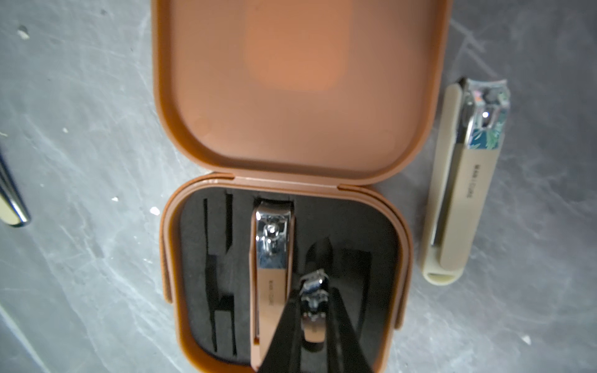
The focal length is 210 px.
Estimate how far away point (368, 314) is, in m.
0.103
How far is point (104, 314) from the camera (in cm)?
13.1
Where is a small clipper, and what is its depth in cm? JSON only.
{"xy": [313, 309], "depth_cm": 8.8}
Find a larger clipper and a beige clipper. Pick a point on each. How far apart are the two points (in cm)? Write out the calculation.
Larger clipper: at (273, 259), depth ≈ 9.1 cm
Beige clipper: at (465, 181), depth ≈ 8.6 cm
Offset in the image plane ≈ 8.6 cm
Depth offset = 9.1 − 8.6 = 0.5 cm
Straight-line distance = √(offset in the image plane² + depth offset²) = √(8.6² + 0.5²) = 8.6 cm
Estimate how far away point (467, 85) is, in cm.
8.2
